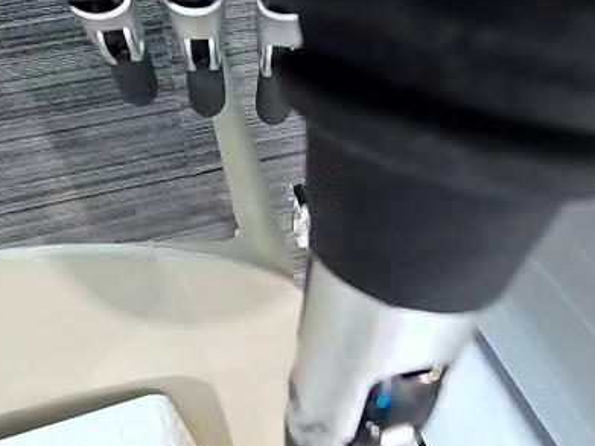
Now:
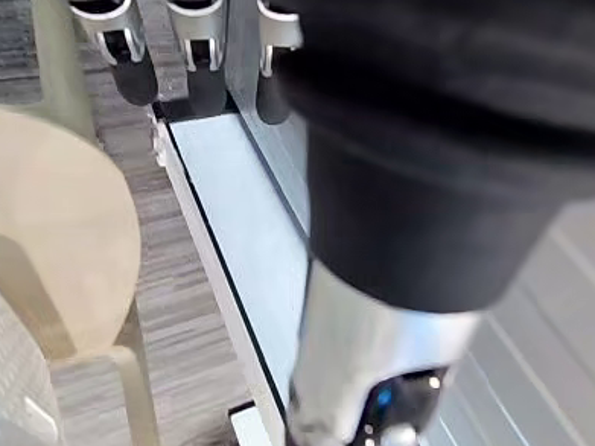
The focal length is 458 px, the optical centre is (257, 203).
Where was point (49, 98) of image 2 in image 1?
[245, 234]
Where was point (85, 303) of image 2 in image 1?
[259, 429]
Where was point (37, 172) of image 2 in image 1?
[235, 319]
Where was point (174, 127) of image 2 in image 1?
hidden
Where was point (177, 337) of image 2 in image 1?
hidden
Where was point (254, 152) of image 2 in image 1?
hidden
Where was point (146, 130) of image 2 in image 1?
[288, 213]
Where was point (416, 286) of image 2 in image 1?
on the gripper
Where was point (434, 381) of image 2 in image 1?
on the gripper
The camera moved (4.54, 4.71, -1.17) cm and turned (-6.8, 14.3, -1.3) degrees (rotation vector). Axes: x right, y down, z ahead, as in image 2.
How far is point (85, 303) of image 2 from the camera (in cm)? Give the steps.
Match in image 1: (259, 429)
Lens distortion: small
Without the rotation = (259, 429) rotated by (6.8, -14.3, 1.3) degrees = (141, 369)
Shift in y = 369 - 303 = 66 px
Pixels from centre = 369 - 203 = 166 px
Depth = (focal length * move down - pixels from centre * move ahead) / shift = (458 * 4.71 - 166 * (-1.17)) / 66 = (2157.18 - (-194.22)) / 66 = 2351.4 / 66 = 35.6 cm
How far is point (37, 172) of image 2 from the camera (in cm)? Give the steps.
Match in image 1: (235, 319)
Lens distortion: small
Without the rotation = (235, 319) rotated by (6.8, -14.3, 1.3) degrees = (116, 264)
Shift in y = 264 - 172 = 92 px
Pixels from centre = 264 - 203 = 61 px
Depth = (focal length * move down - pixels from centre * move ahead) / shift = (458 * 4.71 - 61 * (-1.17)) / 92 = (2157.18 - (-71.37)) / 92 = 2228.55 / 92 = 24.2 cm
